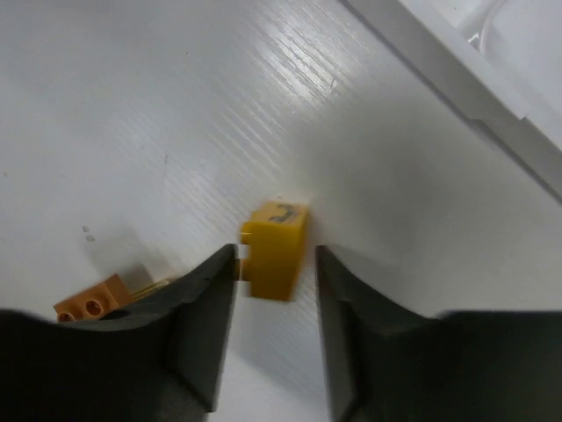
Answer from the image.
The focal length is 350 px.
What's the camera depth reading for pixel (503, 277) (centimeters)? Number only.
15

Need depth of pixel (273, 269) from the camera. (in centimeters) Number only.
12

depth from camera for pixel (349, 118)
(in centimeters) Number only.
14

How much distance separates the camera from pixel (445, 112) (centimeters)? Number only.
14

nearer the camera? pixel (182, 308) or pixel (322, 304)
pixel (182, 308)

